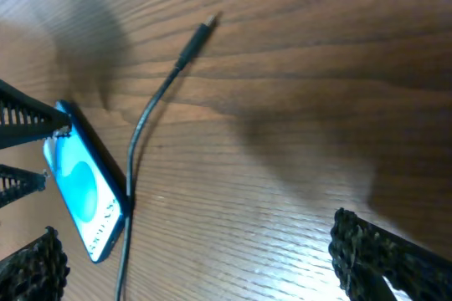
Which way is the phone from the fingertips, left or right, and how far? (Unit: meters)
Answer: 0.089 to the left
